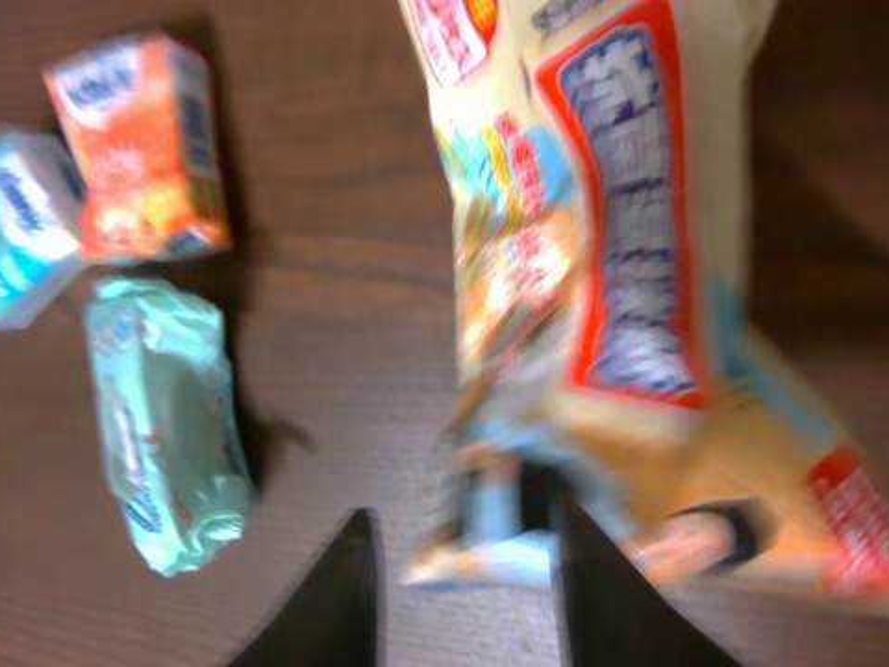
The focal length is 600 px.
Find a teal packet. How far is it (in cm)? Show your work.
Location: (178, 475)
Edges: (142, 280), (196, 569)
Apparent span = sqrt((196 - 142)^2 + (569 - 280)^2) = 294 px
Real span ≈ 11.3 cm
Distance from the camera = focal length * real span / apparent span = 600 * 11.3 / 294 = 23.1 cm
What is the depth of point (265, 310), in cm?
24.0
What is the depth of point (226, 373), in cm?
23.6
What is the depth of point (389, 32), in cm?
21.0
